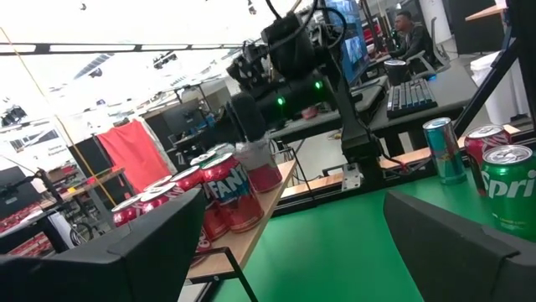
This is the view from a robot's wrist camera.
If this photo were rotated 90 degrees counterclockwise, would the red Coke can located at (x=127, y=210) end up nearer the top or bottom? Bottom
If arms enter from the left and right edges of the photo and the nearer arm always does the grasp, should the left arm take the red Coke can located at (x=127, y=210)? Yes
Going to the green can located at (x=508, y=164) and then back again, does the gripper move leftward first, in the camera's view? No
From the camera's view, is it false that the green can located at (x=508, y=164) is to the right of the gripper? No
